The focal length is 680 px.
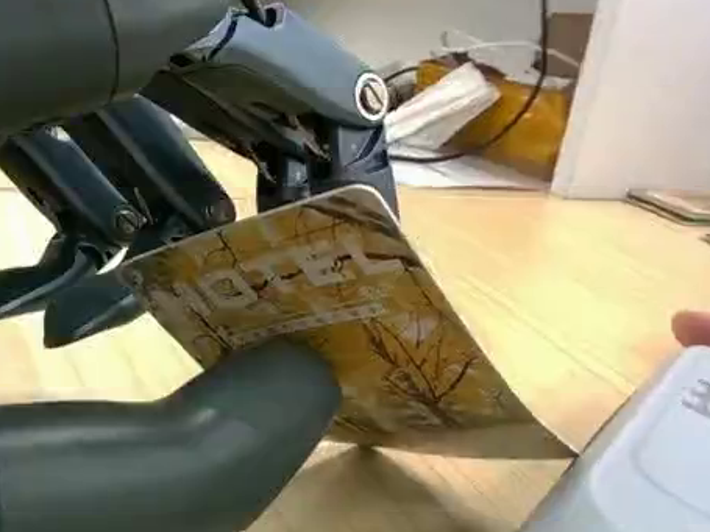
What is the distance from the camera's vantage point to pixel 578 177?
0.523 metres

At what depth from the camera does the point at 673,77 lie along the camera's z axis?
0.536 meters

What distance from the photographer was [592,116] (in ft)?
1.672

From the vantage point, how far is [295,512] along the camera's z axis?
0.152 meters

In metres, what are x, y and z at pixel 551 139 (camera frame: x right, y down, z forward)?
(0.162, -0.105, 0.567)

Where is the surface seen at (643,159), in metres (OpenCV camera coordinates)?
(0.232, -0.086, 0.555)

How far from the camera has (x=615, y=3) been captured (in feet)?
1.587

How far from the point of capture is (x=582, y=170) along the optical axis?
52.4 centimetres

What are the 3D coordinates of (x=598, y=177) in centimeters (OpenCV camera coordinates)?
(18.8, -7.0, 53.5)

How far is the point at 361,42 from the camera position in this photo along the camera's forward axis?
1138mm

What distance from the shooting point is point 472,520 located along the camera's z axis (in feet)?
0.533

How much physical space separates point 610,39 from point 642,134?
9.0 centimetres

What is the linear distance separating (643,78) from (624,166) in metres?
0.068

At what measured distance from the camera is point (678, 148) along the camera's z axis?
22.50 inches
